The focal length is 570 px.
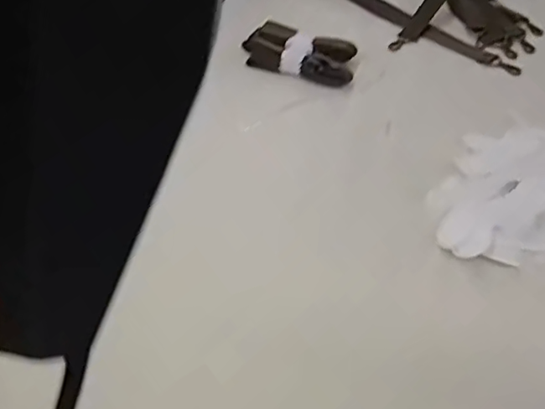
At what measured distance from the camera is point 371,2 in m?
1.165

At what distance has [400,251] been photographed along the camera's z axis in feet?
2.386

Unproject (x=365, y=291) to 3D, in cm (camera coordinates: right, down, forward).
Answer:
(11.8, 10.9, 71.9)

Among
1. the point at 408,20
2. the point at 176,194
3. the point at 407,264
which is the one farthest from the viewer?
the point at 408,20

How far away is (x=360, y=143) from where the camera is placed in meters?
0.903

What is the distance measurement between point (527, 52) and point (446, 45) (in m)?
0.147

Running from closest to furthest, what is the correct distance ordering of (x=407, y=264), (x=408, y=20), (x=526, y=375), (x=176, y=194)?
(x=526, y=375) → (x=407, y=264) → (x=176, y=194) → (x=408, y=20)

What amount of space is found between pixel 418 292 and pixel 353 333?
9.4 cm

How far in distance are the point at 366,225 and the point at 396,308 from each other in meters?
0.128

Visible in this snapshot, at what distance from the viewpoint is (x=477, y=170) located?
76.4 cm

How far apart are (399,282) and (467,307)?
0.279ft

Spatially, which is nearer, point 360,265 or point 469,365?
point 469,365

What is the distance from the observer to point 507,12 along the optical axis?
1.134m

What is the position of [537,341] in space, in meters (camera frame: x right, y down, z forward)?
(0.291, 0.150, 0.626)

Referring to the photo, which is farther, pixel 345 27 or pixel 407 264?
pixel 345 27

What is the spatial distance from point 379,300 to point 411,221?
0.114 meters

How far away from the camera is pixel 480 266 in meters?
0.674

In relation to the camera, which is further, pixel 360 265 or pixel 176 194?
pixel 176 194

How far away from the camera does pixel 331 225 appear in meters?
0.800

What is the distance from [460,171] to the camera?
77.3cm

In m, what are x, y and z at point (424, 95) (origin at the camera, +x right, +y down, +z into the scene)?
(0.255, -0.182, 0.956)

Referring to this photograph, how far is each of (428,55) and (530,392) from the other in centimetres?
64.8

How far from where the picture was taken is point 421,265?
0.704m
